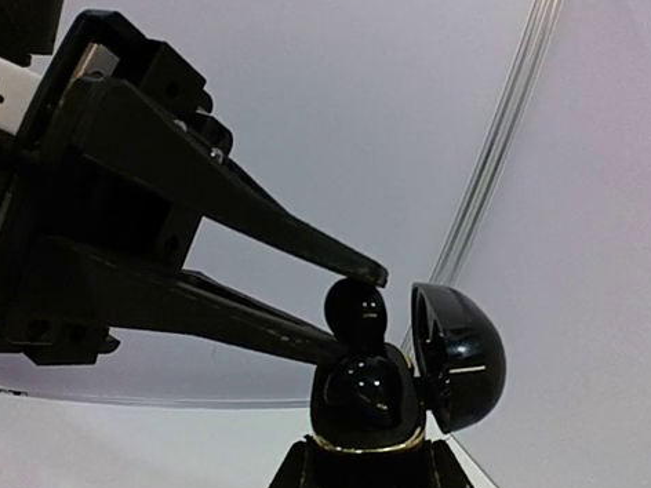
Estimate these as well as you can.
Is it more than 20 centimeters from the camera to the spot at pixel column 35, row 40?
no
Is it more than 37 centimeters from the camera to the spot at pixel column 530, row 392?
yes
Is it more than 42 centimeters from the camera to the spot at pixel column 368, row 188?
yes
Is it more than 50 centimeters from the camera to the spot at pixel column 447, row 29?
yes
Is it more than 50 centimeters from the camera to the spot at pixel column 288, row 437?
yes
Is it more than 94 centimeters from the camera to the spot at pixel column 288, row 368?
no
